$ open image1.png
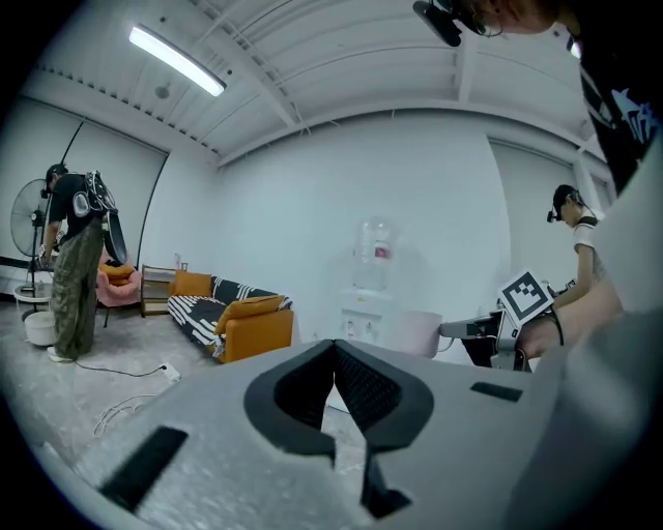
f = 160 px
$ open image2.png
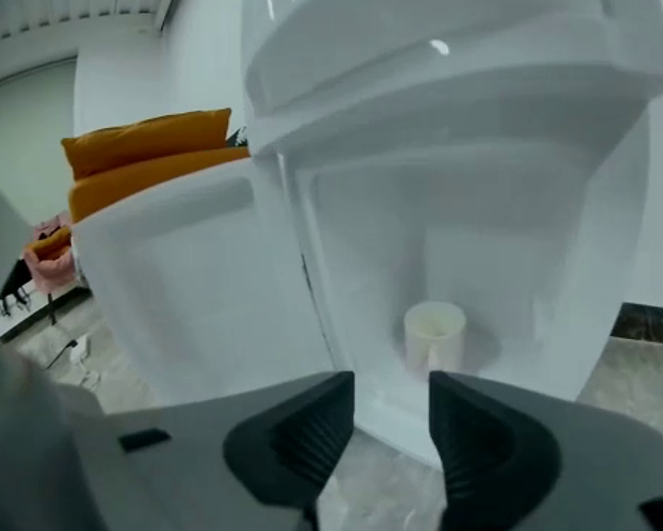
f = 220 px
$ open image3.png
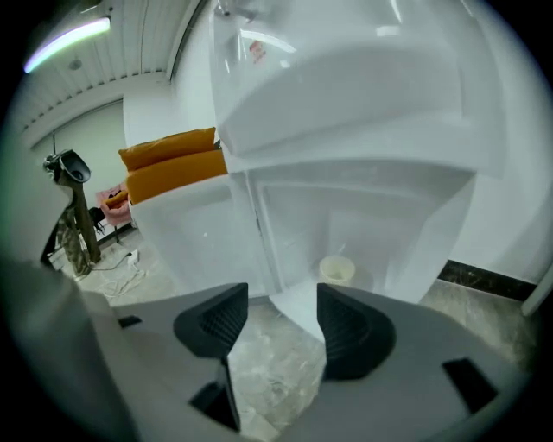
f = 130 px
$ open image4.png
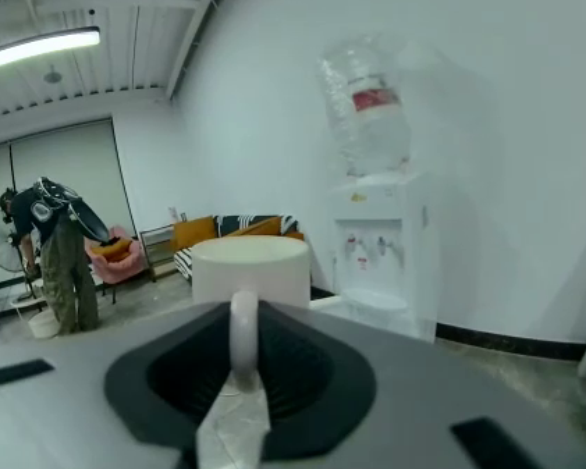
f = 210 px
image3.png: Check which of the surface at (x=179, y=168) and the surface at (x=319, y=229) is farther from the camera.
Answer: the surface at (x=179, y=168)
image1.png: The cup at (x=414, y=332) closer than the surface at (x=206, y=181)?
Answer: yes
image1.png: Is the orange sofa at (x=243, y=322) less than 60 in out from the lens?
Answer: yes
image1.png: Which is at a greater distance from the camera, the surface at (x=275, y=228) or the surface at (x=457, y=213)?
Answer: the surface at (x=275, y=228)
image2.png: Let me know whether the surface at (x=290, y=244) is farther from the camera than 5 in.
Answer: yes
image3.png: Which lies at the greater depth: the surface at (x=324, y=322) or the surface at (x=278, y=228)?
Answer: the surface at (x=278, y=228)
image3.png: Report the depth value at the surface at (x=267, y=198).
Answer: 9.1 in
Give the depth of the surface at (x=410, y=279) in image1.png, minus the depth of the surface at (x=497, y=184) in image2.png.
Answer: 36.1 in
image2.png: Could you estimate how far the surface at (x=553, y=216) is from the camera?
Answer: 6.4 in
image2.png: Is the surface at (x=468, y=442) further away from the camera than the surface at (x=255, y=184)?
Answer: no
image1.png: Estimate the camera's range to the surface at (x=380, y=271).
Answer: 36.8 in
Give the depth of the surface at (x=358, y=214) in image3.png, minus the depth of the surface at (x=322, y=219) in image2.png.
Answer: 1.5 in
